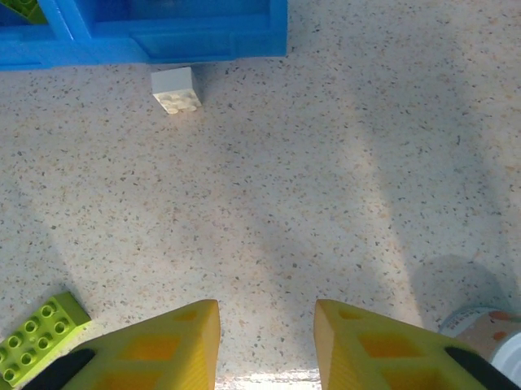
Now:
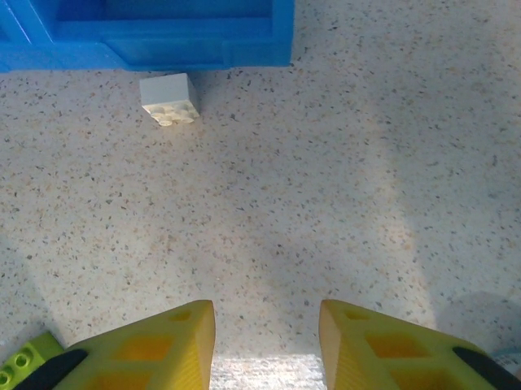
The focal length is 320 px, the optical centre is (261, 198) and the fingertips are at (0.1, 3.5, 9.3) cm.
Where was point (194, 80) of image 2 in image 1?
[197, 75]
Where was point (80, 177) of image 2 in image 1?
[99, 158]
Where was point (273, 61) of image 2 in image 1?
[270, 50]
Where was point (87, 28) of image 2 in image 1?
[119, 26]
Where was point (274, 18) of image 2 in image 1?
[271, 13]
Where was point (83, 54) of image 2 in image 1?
[114, 49]
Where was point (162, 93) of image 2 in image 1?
[170, 82]
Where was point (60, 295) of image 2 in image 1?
[79, 260]
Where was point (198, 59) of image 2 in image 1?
[207, 52]
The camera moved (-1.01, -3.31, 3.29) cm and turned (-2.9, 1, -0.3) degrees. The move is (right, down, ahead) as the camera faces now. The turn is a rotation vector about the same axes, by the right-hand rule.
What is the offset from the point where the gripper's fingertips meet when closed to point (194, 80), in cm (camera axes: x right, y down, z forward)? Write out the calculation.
Match in image 1: (197, 75)
Lens distortion: small
Corrected for the turn = (197, 75) rotated by (2.9, -1, 0.3) degrees = (190, 55)
Parallax in y = 55 - 80 = -25 px
Pixels from centre = 55 - 198 = -143 px
Depth = (focal length · move down - pixels from centre · move ahead) / parallax = (320 · (-3.31) - (-143) · 3.29) / (-25) = (-1059.2 - (-470.47)) / (-25) = -588.73 / (-25) = 23.5 cm
Right of the camera = (x - centre x) · depth / focal length = (194 - 261) · 23.5 / 320 = -4.9 cm
Down from the camera = (y - centre y) · depth / focal length = (80 - 198) · 23.5 / 320 = -8.7 cm
From the fingertips = (right, down, depth) - fingertips = (-4.9, -8.7, 23.5) - (0.1, 3.5, 9.3) = (-5.0, -12.2, 14.2) cm
Between the fingers? no
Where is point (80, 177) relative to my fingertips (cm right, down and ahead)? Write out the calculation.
Match in image 1: (99, 158)
Lens distortion: small
Corrected for the turn = (99, 158) rotated by (2.9, -1, 0.3) degrees = (91, 140)
Parallax in y = 140 - 177 = -37 px
Pixels from centre = 140 - 198 = -58 px
Depth = (focal length · move down - pixels from centre · move ahead) / parallax = (320 · (-3.31) - (-58) · 3.29) / (-37) = (-1059.2 - (-190.82)) / (-37) = -868.38 / (-37) = 23.5 cm
Right of the camera = (x - centre x) · depth / focal length = (80 - 261) · 23.5 / 320 = -13.3 cm
Down from the camera = (y - centre y) · depth / focal length = (177 - 198) · 23.5 / 320 = -1.5 cm
From the fingertips = (right, down, depth) - fingertips = (-13.3, -1.5, 23.5) - (0.1, 3.5, 9.3) = (-13.4, -5.0, 14.2) cm
Between the fingers? no
